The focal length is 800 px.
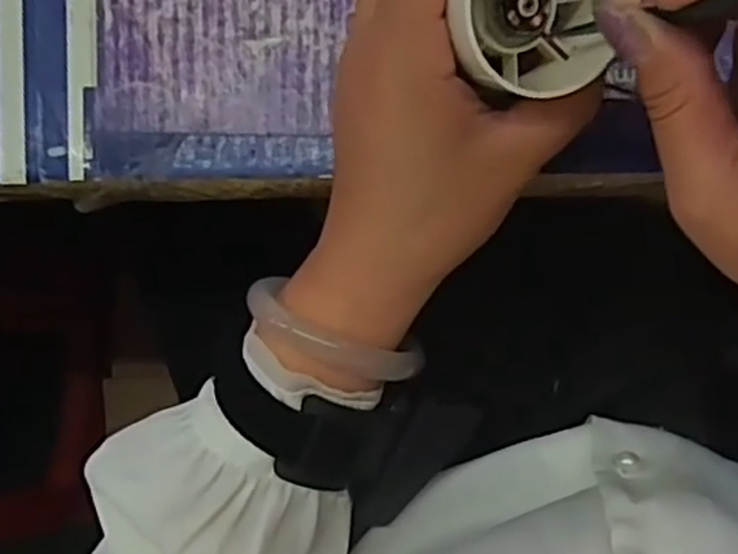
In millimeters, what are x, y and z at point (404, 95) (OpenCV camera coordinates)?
(11, -53, 247)

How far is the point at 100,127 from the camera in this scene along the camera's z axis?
0.336 meters

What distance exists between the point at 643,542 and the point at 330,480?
0.114 metres

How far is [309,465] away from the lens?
0.947 feet

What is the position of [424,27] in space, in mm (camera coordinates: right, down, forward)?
(17, -72, 244)

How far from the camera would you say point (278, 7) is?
0.325 metres

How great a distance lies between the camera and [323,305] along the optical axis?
280mm

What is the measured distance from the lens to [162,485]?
0.285m

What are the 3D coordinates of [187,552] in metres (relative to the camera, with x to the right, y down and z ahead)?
(-0.065, 0.101, 0.280)

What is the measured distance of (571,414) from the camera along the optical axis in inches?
13.21

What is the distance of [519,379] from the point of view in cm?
32.8

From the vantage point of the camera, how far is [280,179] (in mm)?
323

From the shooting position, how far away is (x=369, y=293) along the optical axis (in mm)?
274
